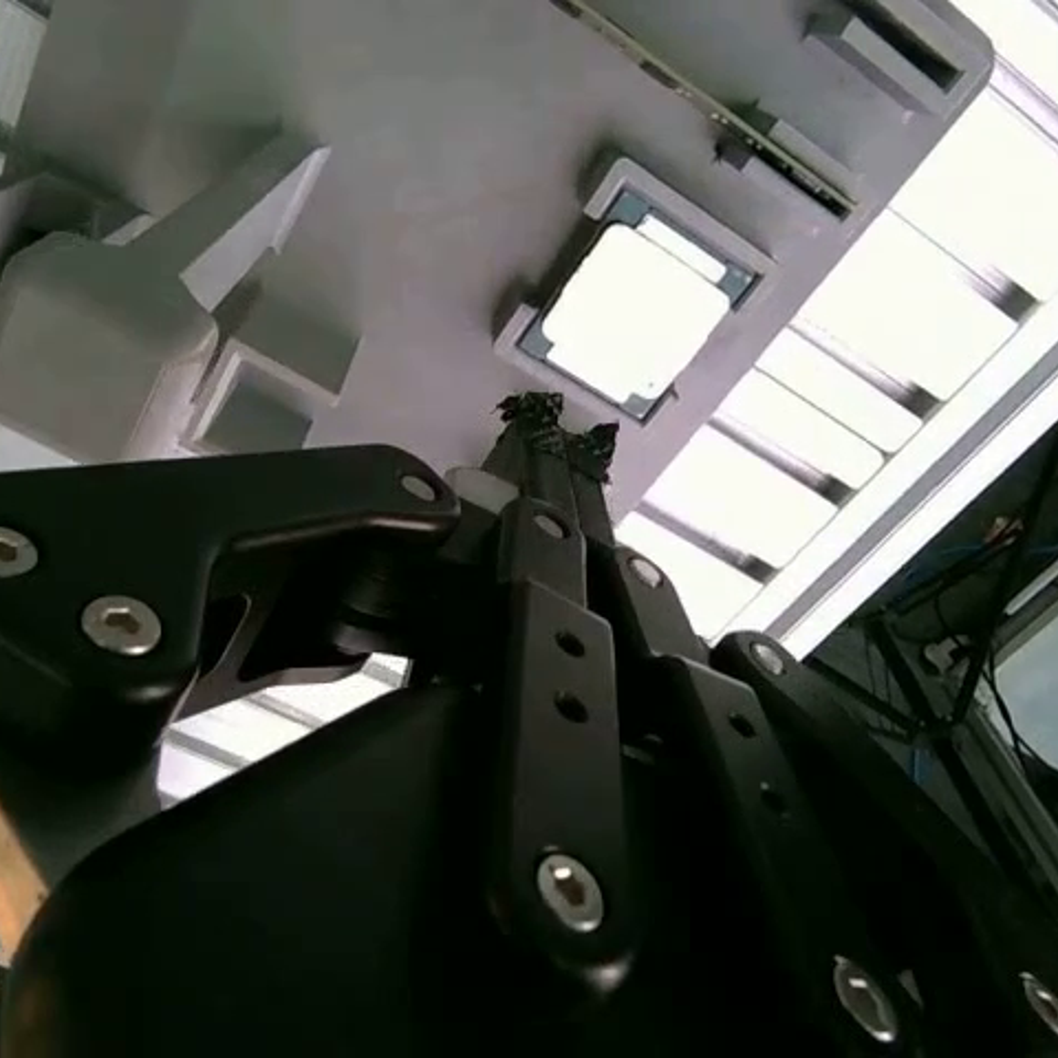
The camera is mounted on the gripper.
The cpu width?
I'd say 4.4cm.

At what distance from the camera does the cpu appear?
It's roughly 24.9cm from the lens.

